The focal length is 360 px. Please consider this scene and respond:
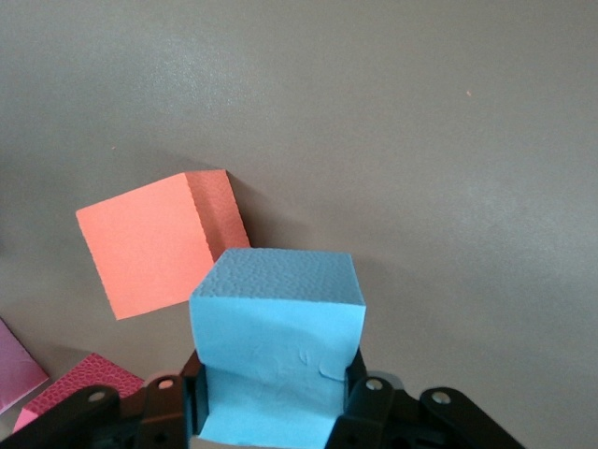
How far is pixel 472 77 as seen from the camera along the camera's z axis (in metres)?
0.204

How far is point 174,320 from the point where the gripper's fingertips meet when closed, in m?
0.113

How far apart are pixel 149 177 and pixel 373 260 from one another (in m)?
0.151

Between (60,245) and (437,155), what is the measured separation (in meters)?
0.252

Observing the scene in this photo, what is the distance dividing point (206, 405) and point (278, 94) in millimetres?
168

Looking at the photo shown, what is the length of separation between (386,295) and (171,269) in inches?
5.14

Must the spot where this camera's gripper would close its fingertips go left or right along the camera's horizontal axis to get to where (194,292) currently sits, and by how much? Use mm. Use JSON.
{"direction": "left", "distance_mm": 27}

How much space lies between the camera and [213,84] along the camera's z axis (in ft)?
0.712

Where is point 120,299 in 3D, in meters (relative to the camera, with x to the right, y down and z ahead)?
(-0.095, 0.037, 0.188)

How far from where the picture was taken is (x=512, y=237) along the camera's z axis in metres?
0.217

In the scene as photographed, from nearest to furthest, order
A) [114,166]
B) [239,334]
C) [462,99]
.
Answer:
[239,334] → [462,99] → [114,166]

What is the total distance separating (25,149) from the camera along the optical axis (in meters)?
0.234

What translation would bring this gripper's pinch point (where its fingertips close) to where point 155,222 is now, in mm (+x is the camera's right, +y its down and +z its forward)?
(-62, -65, 15)

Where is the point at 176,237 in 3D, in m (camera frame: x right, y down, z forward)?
(-0.063, 0.004, 0.179)

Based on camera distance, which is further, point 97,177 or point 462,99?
point 97,177

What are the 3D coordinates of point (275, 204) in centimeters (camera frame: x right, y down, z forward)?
(-1.7, -1.5, 22.7)

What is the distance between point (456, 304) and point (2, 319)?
12.35 inches

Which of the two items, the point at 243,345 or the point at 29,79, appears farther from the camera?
the point at 29,79

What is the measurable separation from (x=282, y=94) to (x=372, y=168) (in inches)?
2.72

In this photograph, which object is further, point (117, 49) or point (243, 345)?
point (117, 49)

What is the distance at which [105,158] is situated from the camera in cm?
23.1

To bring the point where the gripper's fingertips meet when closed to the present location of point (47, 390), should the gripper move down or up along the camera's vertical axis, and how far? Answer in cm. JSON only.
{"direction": "down", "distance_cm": 3.5}

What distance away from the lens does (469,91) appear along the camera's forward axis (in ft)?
0.674

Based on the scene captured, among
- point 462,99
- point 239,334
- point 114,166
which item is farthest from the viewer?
point 114,166

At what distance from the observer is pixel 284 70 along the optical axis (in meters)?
0.212

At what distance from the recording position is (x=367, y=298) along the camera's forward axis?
0.232m

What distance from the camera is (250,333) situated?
124mm
